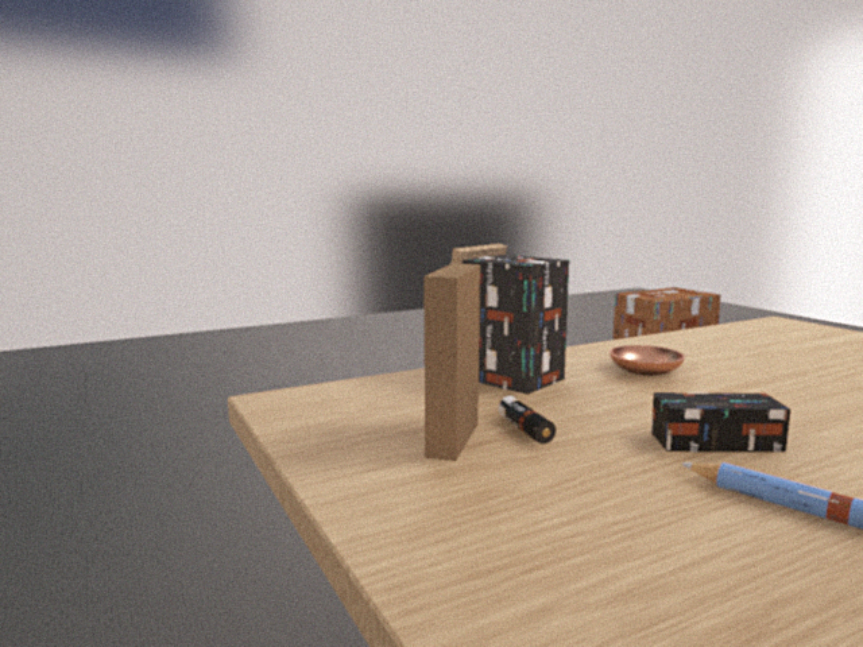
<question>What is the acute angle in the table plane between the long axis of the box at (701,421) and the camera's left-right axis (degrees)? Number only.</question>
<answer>1</answer>
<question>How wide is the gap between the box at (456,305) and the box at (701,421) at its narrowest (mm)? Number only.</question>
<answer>152</answer>
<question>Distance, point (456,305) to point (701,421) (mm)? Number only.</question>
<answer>223</answer>
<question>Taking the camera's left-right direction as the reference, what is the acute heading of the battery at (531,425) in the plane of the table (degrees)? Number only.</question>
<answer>70</answer>
